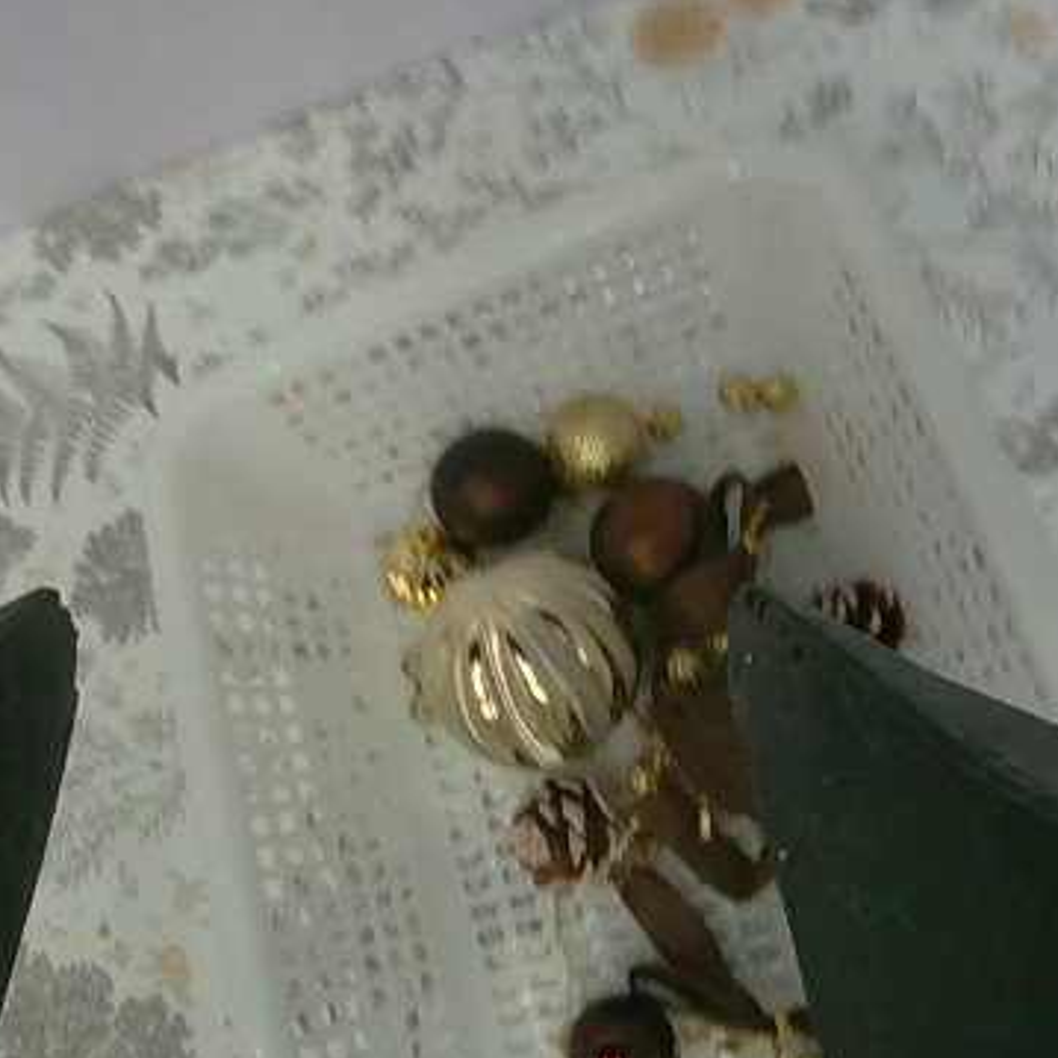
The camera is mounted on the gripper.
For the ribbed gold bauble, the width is 8 cm.
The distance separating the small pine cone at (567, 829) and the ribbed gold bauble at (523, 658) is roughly 7 cm.
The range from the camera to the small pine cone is 40 cm.
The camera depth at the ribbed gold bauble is 38 cm.
